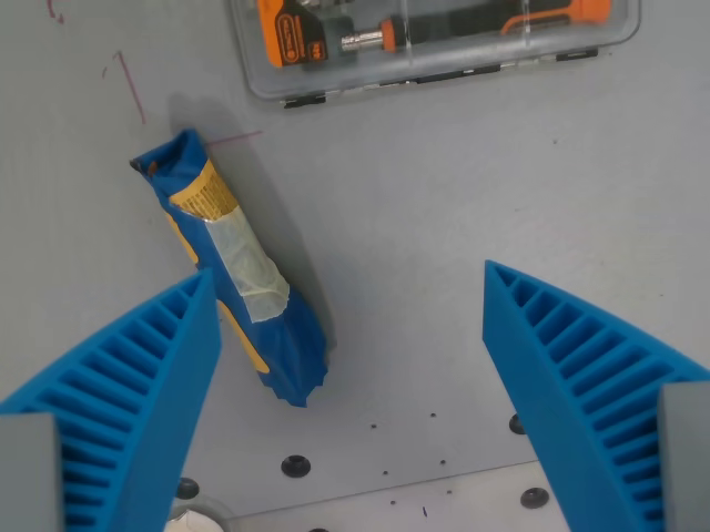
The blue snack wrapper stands 3.7 centimetres high.
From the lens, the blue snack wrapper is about 33.3 centimetres away.
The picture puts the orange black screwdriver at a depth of 28.1 centimetres.
